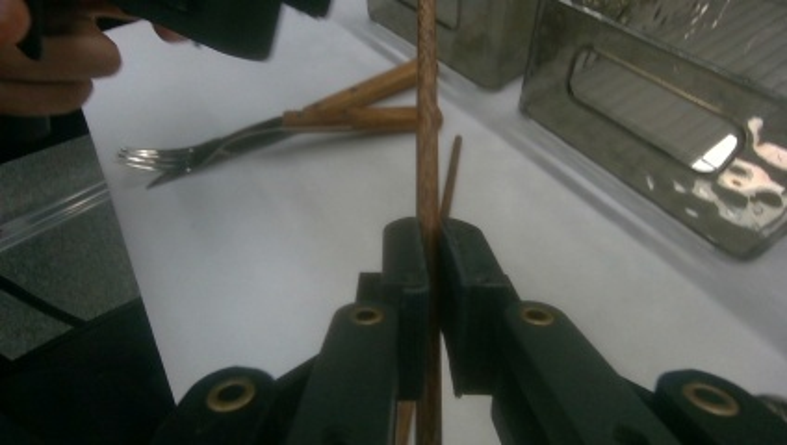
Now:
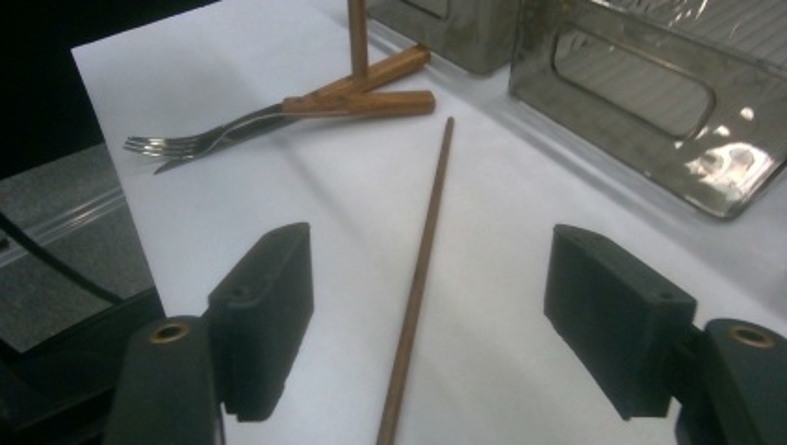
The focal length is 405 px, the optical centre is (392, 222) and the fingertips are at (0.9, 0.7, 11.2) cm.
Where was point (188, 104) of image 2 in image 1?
[182, 112]
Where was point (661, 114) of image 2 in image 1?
[681, 142]
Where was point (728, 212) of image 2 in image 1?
[748, 251]
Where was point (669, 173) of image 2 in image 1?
[687, 207]
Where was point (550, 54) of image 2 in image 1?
[566, 76]
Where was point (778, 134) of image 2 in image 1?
out of view
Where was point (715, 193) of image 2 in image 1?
[736, 232]
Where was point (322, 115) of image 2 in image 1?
[322, 130]
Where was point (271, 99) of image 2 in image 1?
[270, 111]
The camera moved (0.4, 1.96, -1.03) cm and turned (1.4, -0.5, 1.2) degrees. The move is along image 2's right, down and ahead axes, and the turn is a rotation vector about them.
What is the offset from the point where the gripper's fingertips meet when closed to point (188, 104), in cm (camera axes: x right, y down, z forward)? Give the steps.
In image 1: (182, 112)
Lens distortion: small
With the camera's turn undone = (182, 112) rotated by (-1.4, 0.5, -1.2) degrees = (186, 127)
Shift in y = 127 - 104 = 23 px
Pixels from centre = 127 - 222 = -95 px
Depth = (focal length * move down - pixels from centre * move ahead) / shift = (405 * 1.96 - (-95) * (-1.03)) / 23 = (793.8 - 97.85) / 23 = 695.95 / 23 = 30.3 cm
Right of the camera ~ -15.4 cm
Down from the camera ~ -8.9 cm
Offset = (right, down, depth) - fingertips = (-15.4, -8.9, 30.3) - (0.9, 0.7, 11.2) = (-16.3, -9.6, 19.1) cm
Would closing now pinch that exact spot? no
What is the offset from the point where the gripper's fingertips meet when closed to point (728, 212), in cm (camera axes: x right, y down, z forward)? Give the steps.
In image 1: (748, 251)
Lens distortion: small
With the camera's turn undone = (748, 251) rotated by (-1.4, 0.5, -1.2) degrees = (756, 254)
Shift in y = 254 - 212 = 42 px
Pixels from centre = 254 - 222 = 32 px
Depth = (focal length * move down - pixels from centre * move ahead) / shift = (405 * 1.96 - 32 * (-1.03)) / 42 = (793.8 - (-32.96)) / 42 = 826.76 / 42 = 19.7 cm
Right of the camera ~ 16.5 cm
Down from the camera ~ -0.5 cm
Offset = (right, down, depth) - fingertips = (16.5, -0.5, 19.7) - (0.9, 0.7, 11.2) = (15.6, -1.2, 8.5) cm
Would closing now pinch that exact spot? no
